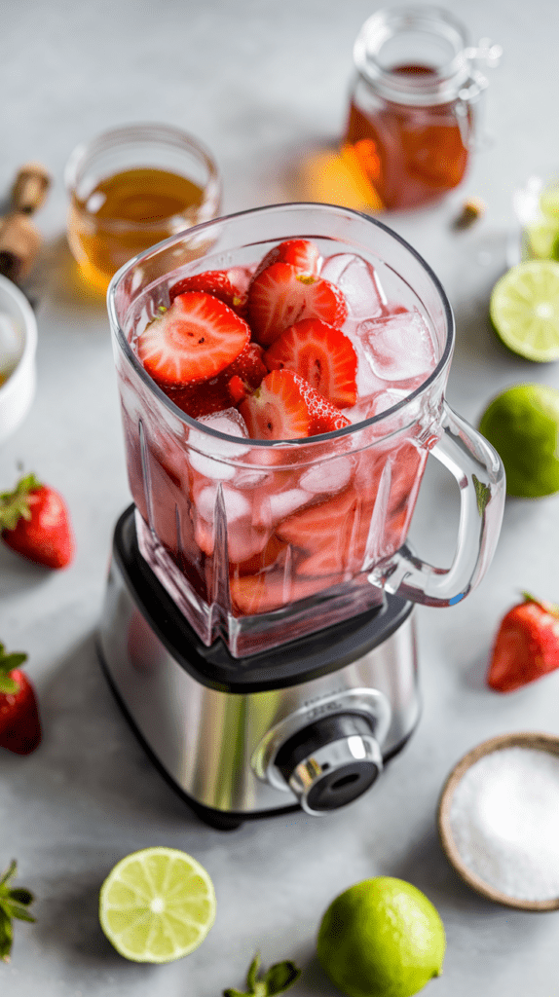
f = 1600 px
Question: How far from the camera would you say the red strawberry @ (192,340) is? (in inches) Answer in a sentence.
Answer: The distance from the camera to the red strawberry @ (192,340) is 21.2 in.

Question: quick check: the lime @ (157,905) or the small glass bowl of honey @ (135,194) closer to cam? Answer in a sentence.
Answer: The nearer to the camera, of the lime @ (157,905) and the small glass bowl of honey @ (135,194), is the lime.

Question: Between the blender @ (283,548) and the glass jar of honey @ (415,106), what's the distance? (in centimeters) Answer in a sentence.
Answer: The straight-line distance between the blender @ (283,548) and the glass jar of honey @ (415,106) is 34.5 cm.

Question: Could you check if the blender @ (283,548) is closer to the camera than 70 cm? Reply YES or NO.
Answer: YES

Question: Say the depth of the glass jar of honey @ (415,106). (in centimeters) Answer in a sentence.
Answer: Along the camera's viewing axis, the glass jar of honey @ (415,106) is 81.7 cm out.

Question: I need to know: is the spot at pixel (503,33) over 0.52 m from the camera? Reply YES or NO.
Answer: YES

